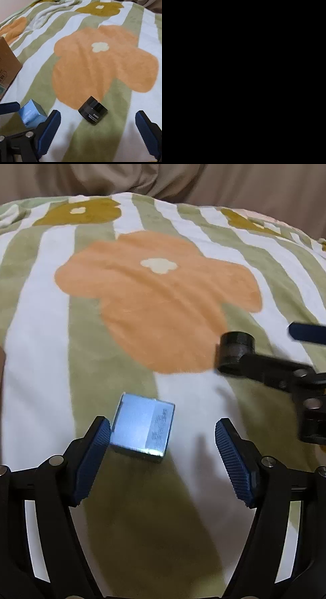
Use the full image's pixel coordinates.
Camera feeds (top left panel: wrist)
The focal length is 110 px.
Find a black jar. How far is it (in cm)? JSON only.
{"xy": [93, 111], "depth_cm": 15.2}
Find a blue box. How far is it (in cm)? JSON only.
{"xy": [31, 114], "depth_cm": 14.8}
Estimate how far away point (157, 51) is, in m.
0.231
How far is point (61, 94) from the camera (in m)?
0.197
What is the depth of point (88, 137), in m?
0.150
